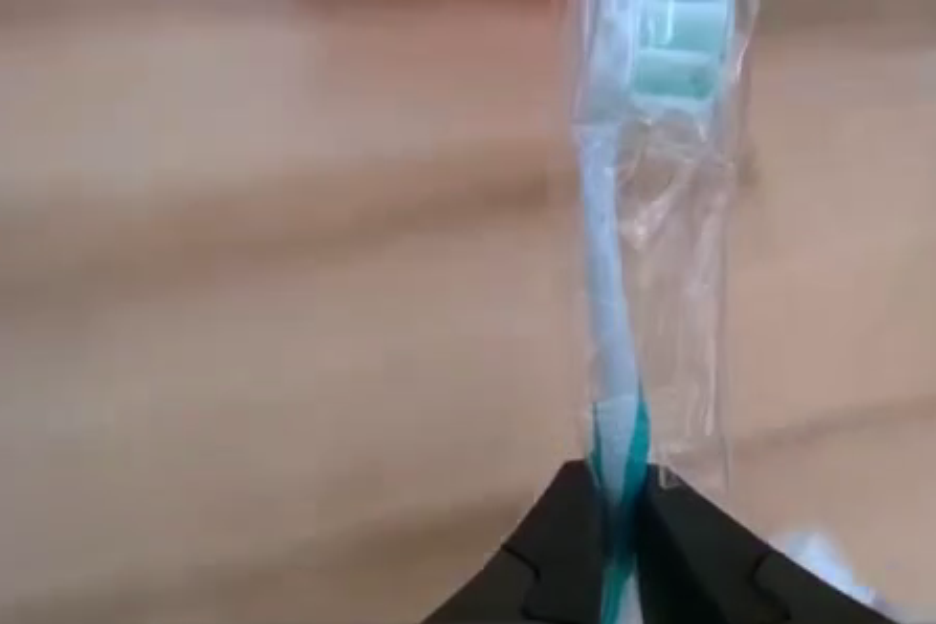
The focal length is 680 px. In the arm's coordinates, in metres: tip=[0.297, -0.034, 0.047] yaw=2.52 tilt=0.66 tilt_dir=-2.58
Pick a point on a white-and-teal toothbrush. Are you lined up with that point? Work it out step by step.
White-and-teal toothbrush: at (606, 264)
Spot straight below the gripper: (532, 520)
Offset right in the image ~ 0.018 m
Offset up in the image ~ 0.067 m
Image right, in the arm's axes = (cos(yaw), sin(yaw)) = (cos(2.52), sin(2.52)) = (-0.813, 0.582)
Image up, in the arm's axes = (-sin(yaw), cos(yaw)) = (-0.582, -0.813)
Move = offset right * image right + offset up * image up = 0.018 * (-0.813, 0.582) + 0.067 * (-0.582, -0.813) = (-0.054, -0.044) m
Goal = tip + move = (0.297, -0.034) + (-0.054, -0.044) = (0.243, -0.078) m
Distance to move = sqrt((-0.054)**2 + (-0.044)**2) = 0.070 m
Lined up (within 0.02 m)? 0.070 >= 0.02, so no
